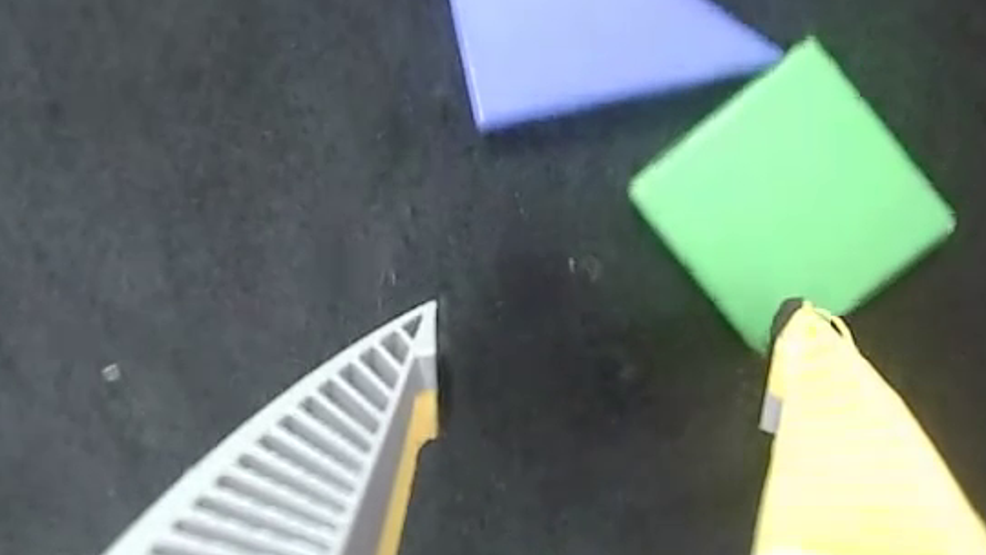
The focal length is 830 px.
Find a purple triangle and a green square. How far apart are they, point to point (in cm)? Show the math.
Purple triangle: at (568, 22), depth ≈ 13.2 cm
Green square: at (791, 196), depth ≈ 13.0 cm
Gap across the image ≈ 4.4 cm
Depth gap = 13.2 - 13.0 = 0.2 cm
Straight-line distance = √(gap across the image² + depth gap²) = √(4.4² + 0.2²) = 4.4 cm
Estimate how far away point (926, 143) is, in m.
0.131
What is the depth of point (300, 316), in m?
0.138
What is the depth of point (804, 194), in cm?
13.0
